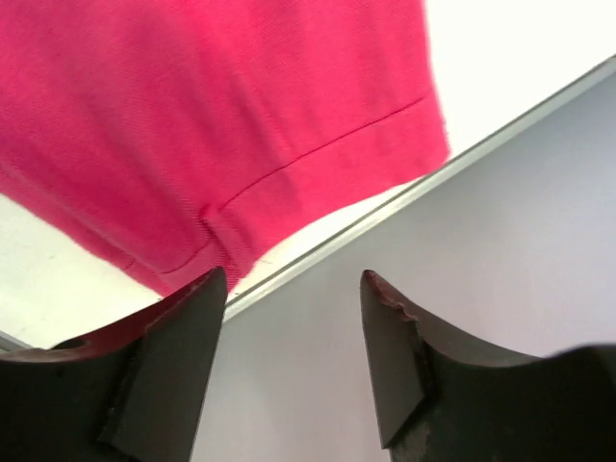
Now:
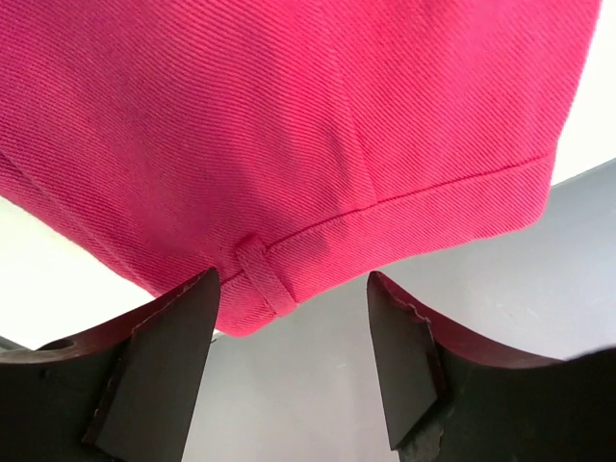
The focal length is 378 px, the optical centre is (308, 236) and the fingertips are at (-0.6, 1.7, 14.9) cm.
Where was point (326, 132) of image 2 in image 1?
[235, 103]
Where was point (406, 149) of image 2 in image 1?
[303, 108]
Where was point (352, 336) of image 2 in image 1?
[328, 308]
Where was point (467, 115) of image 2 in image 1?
[342, 72]
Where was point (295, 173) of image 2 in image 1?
[222, 142]
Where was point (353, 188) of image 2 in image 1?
[271, 148]
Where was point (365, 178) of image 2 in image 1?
[277, 138]
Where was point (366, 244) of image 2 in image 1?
[298, 200]
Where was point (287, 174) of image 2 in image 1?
[215, 144]
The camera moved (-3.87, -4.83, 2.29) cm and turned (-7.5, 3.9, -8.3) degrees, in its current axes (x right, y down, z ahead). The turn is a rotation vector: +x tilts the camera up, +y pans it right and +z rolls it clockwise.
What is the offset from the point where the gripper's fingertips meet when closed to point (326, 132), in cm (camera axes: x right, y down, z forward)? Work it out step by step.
In image 1: (235, 103)
Lens distortion: small
Without the rotation = (235, 103) rotated by (7.5, -3.9, 8.3) degrees = (228, 30)
Disparity in y = 30 − 132 = -102 px
Pixels from centre = 30 − 236 = -206 px
Depth = (focal length × move down − pixels from centre × move ahead) ÷ disparity = (378 × (-4.83) − (-206) × 2.29) ÷ (-102) = (-1825.74 − (-471.74)) ÷ (-102) = -1354 ÷ (-102) = 13.3 cm
Right of the camera = (x − centre x) × depth ÷ focal length = (326 − 308) × 13.3 ÷ 378 = 0.6 cm
Down from the camera = (y − centre y) × depth ÷ focal length = (132 − 236) × 13.3 ÷ 378 = -3.7 cm
From the fingertips = (right, down, depth) − fingertips = (0.6, -3.7, 13.3) − (-0.6, 1.7, 14.9) = (1.2, -5.4, -1.6) cm
Would the fingertips close on that exact spot? no
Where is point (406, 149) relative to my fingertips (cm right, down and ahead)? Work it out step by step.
In image 1: (303, 108)
Lens distortion: small
Without the rotation = (303, 108) rotated by (7.5, -3.9, 8.3) degrees = (300, 49)
Disparity in x = 300 − 406 = -106 px
Pixels from centre = 300 − 308 = -8 px
Depth = (focal length × move right − pixels from centre × move ahead) ÷ disparity = (378 × (-3.87) − (-8) × 2.29) ÷ (-106) = (-1462.86 − (-18.32)) ÷ (-106) = -1444.54 ÷ (-106) = 13.6 cm
Right of the camera = (x − centre x) × depth ÷ focal length = (406 − 308) × 13.6 ÷ 378 = 3.5 cm
Down from the camera = (y − centre y) × depth ÷ focal length = (149 − 236) × 13.6 ÷ 378 = -3.1 cm
From the fingertips = (right, down, depth) − fingertips = (3.5, -3.1, 13.6) − (-0.6, 1.7, 14.9) = (4.1, -4.8, -1.3) cm
Would the fingertips close on that exact spot? no
